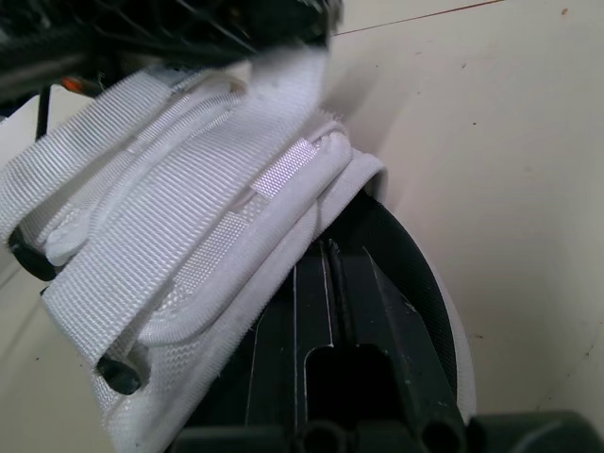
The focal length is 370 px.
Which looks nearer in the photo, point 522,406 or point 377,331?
point 377,331

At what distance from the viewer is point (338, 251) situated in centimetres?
8.1

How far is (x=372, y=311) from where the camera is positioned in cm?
6.5

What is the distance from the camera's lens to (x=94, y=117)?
0.321 feet

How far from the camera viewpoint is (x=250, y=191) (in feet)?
0.27

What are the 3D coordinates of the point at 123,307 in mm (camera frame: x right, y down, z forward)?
(-36, 16, 74)

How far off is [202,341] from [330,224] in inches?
1.76

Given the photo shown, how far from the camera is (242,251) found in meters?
0.08

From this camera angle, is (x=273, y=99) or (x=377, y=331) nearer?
(x=377, y=331)

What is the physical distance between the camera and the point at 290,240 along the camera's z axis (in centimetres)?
8.2

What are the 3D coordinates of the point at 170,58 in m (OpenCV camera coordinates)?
(-0.036, -0.046, 0.099)

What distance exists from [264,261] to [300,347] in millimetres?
24

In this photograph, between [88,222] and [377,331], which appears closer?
[377,331]

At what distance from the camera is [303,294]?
0.226 ft

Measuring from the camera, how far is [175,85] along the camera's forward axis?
0.10 meters

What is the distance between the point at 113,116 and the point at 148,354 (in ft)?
0.21

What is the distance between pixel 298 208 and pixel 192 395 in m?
0.04

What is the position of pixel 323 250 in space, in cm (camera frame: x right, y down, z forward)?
(0.5, 0.5, 8.4)

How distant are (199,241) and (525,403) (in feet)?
0.31

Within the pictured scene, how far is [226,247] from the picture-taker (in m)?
0.08
